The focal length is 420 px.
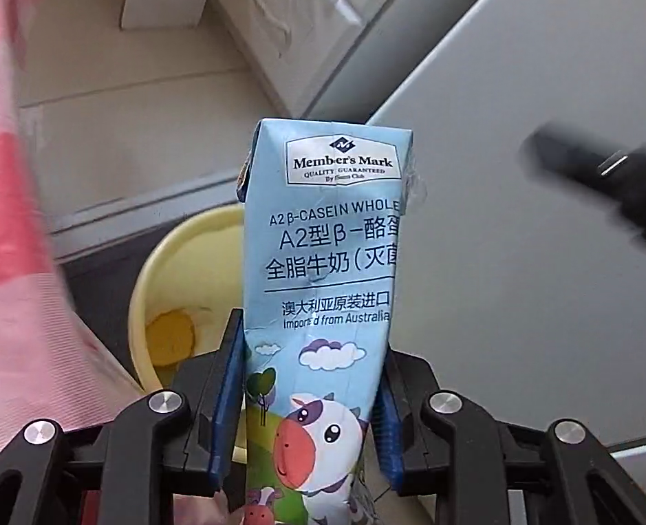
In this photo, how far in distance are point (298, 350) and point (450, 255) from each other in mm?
299

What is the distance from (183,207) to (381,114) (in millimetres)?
346

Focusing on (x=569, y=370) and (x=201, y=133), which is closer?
(x=569, y=370)

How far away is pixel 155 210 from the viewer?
0.564 meters

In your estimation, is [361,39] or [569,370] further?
[361,39]

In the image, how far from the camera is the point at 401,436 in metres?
0.081

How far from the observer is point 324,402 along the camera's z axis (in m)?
0.092

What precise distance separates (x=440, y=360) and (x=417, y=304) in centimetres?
6.7

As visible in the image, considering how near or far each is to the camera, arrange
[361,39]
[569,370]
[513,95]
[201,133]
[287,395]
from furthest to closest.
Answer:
1. [201,133]
2. [361,39]
3. [569,370]
4. [513,95]
5. [287,395]

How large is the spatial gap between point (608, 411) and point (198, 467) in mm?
356

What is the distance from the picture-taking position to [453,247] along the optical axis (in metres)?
0.361

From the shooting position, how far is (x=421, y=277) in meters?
0.402

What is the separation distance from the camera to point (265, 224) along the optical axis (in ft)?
0.325

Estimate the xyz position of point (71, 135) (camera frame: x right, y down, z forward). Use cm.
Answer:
(-37.5, -18.2, 53.3)

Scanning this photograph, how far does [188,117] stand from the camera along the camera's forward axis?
25.49 inches

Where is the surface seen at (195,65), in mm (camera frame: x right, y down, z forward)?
(-234, -358, 693)

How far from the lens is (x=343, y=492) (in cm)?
9.1

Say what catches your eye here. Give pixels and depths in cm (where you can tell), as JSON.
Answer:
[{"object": "light blue milk carton", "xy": [327, 305], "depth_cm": 9.6}, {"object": "round pale yellow bowl", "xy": [183, 291]}]
